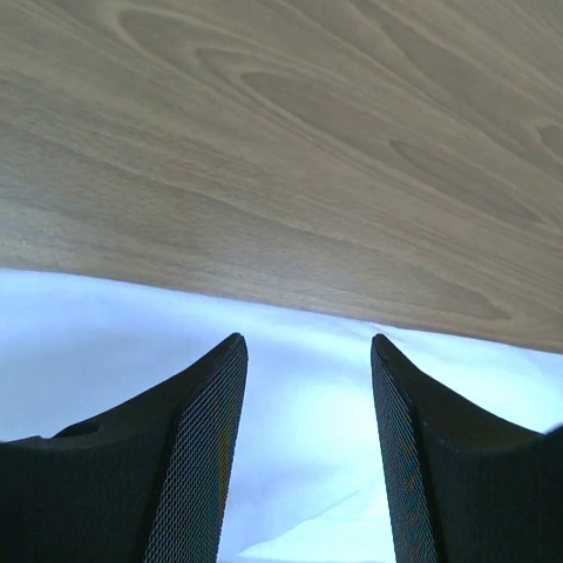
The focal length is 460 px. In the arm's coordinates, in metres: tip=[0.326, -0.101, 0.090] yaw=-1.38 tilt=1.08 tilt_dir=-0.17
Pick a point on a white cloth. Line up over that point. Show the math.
White cloth: at (88, 352)
Going straight down, the gripper lands at: (223, 341)
Offset right in the picture ≈ -0.056 m
Offset up in the picture ≈ -0.004 m
Picture right, in the arm's axes = (cos(yaw), sin(yaw)) = (cos(-1.38), sin(-1.38)) = (0.190, -0.982)
Picture up, in the arm's axes = (-sin(yaw), cos(yaw)) = (0.982, 0.190)
Move = offset right × picture right + offset up × picture up = -0.056 × (0.190, -0.982) + (-0.004) × (0.982, 0.190) = (-0.015, 0.054) m
Goal = tip + move = (0.326, -0.101) + (-0.015, 0.054) = (0.311, -0.047) m
Distance to move = √((-0.015)² + 0.054²) = 0.056 m
Lined up already (within 0.02 m)? 0.056 ≥ 0.02, so no
